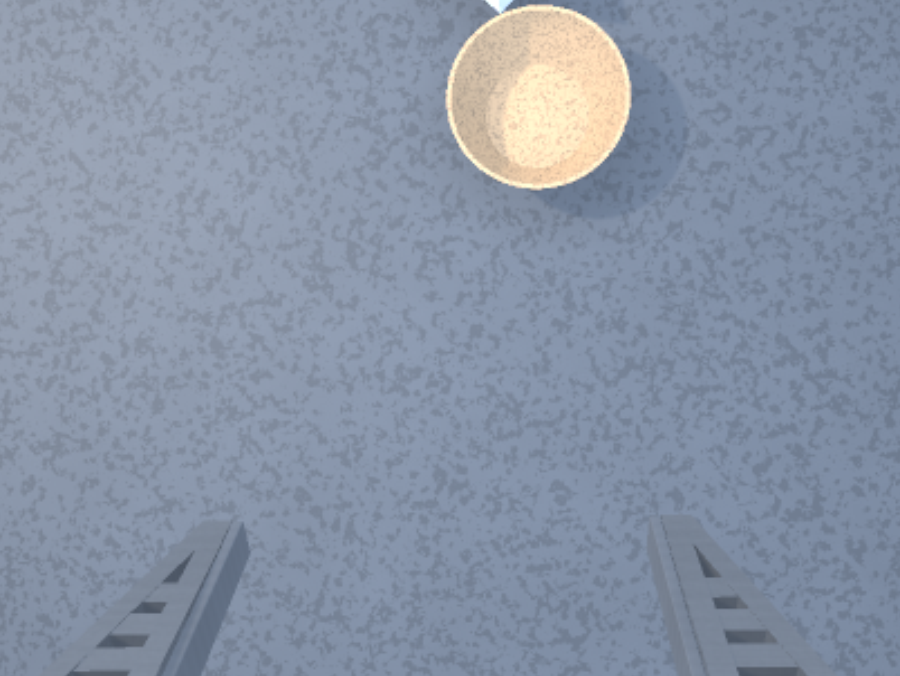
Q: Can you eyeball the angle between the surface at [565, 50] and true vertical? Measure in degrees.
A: 31°
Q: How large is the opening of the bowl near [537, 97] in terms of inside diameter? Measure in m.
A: 0.081 meters
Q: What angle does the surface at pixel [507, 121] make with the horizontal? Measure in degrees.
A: 0°
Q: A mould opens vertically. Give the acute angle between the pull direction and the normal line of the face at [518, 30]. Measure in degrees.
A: 68°
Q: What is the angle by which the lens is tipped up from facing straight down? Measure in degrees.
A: 6°
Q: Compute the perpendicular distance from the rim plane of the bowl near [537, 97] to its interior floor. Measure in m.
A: 0.030 meters
